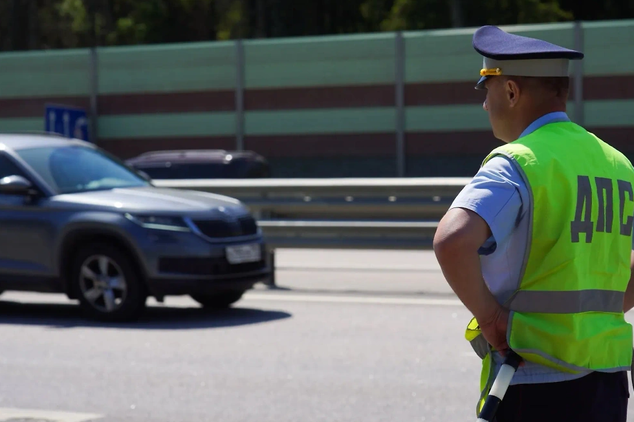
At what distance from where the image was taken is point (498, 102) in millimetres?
2728

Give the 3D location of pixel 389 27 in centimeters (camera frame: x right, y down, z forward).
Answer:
(266, -678, 4216)

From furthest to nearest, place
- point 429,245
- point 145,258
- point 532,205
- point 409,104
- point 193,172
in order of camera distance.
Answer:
1. point 409,104
2. point 193,172
3. point 429,245
4. point 145,258
5. point 532,205

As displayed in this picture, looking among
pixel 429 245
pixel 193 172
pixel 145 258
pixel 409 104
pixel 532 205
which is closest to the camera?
pixel 532 205

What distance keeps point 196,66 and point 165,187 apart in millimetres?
19951

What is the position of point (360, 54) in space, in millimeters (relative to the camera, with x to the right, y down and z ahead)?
(1106, -3964, 28942)

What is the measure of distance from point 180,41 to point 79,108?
1938cm

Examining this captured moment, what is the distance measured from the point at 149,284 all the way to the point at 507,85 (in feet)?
23.9

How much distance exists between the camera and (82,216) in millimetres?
9827

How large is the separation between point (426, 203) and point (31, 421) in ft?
21.6

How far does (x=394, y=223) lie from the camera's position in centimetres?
1226

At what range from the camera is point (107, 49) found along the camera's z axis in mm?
31788

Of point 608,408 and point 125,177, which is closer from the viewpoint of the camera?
point 608,408

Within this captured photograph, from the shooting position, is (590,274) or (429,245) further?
(429,245)

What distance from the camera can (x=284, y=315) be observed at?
1009cm

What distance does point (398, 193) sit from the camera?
12207mm

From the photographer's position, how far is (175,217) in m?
9.78

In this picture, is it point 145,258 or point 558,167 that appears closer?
point 558,167

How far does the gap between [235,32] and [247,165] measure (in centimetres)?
2217

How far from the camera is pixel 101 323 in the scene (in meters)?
9.81

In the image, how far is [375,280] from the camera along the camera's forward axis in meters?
13.2

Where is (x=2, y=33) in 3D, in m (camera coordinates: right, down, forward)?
(-15.61, -8.84, 57.04)

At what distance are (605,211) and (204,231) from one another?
7.34m
